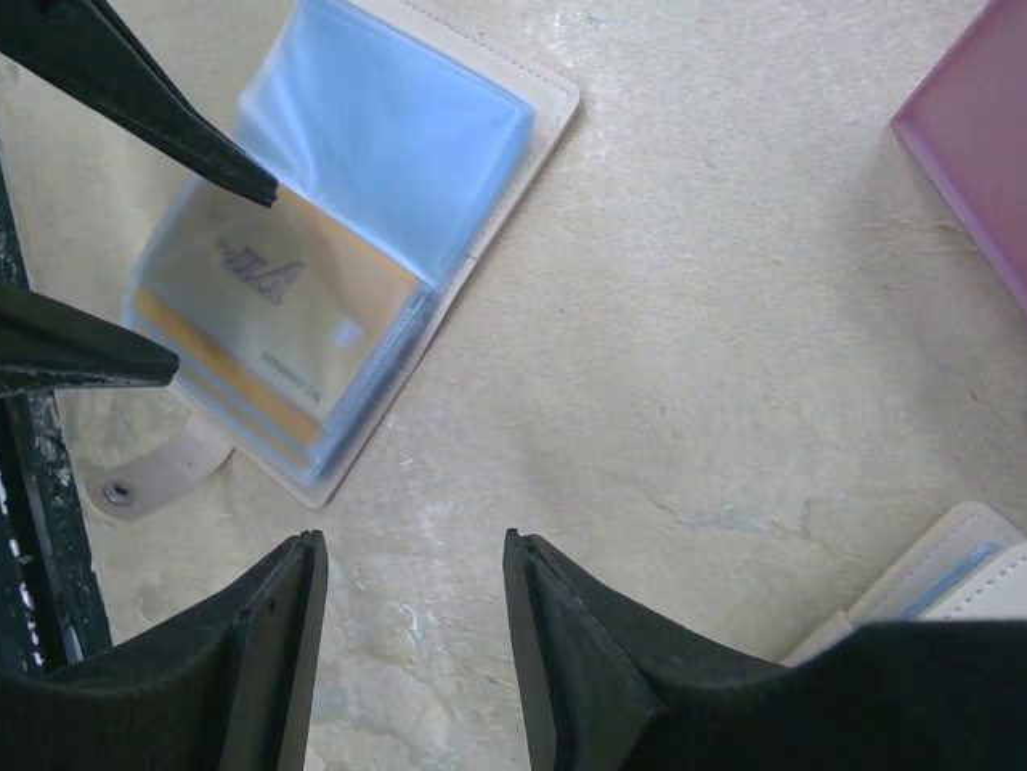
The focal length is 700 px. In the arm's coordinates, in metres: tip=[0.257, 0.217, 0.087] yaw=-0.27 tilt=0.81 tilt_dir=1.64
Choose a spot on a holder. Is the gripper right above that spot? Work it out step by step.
Holder: pixel (504, 179)
Where the gripper would land: (497, 508)
Offset right in the image ≈ 0.005 m
Offset up in the image ≈ 0.101 m
Image right, in the arm's axes = (cos(yaw), sin(yaw)) = (cos(-0.27), sin(-0.27)) = (0.964, -0.267)
Image up, in the arm's axes = (-sin(yaw), cos(yaw)) = (0.267, 0.964)
Move = offset right * image right + offset up * image up = 0.005 * (0.964, -0.267) + 0.101 * (0.267, 0.964) = (0.032, 0.096) m
New position = tip + move = (0.257, 0.217) + (0.032, 0.096) = (0.289, 0.313) m
Distance to move = sqrt(0.032^2 + 0.096^2) = 0.101 m
Lined up (within 0.02 m)? 0.101 >= 0.02, so no
